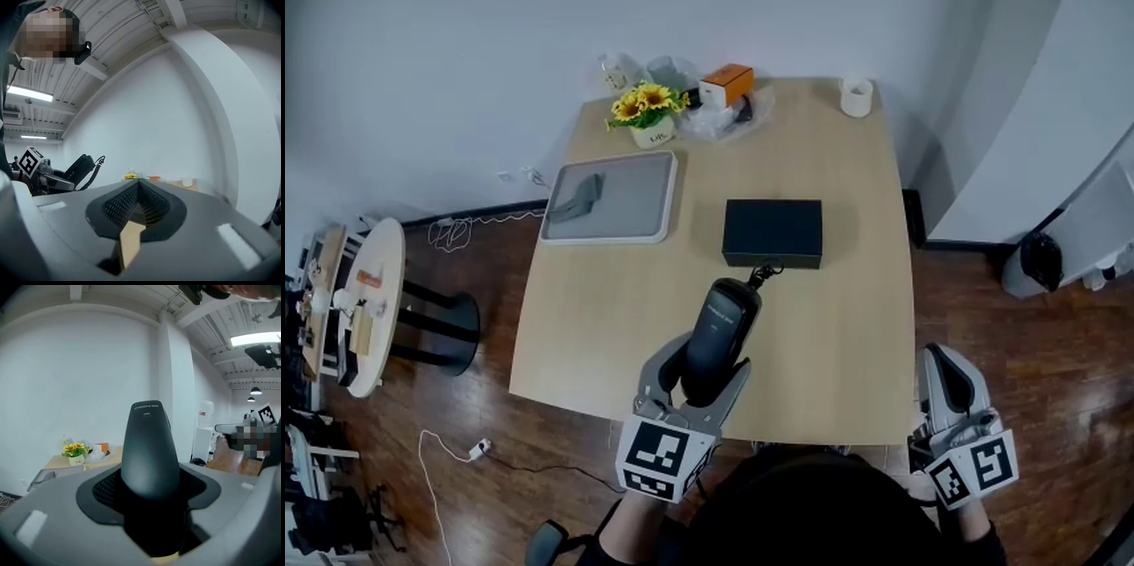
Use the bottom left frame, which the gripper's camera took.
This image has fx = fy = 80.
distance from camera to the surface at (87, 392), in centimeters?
Approx. 69.2 centimeters.
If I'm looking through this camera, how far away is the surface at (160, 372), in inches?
Approx. 40.0 inches.
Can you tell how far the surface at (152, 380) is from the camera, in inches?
Approx. 39.9 inches.
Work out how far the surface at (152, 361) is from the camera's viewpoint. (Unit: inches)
Approx. 37.9 inches.
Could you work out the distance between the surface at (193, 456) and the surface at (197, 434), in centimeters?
Approx. 48.8 centimeters.
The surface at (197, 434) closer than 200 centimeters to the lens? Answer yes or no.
Yes.
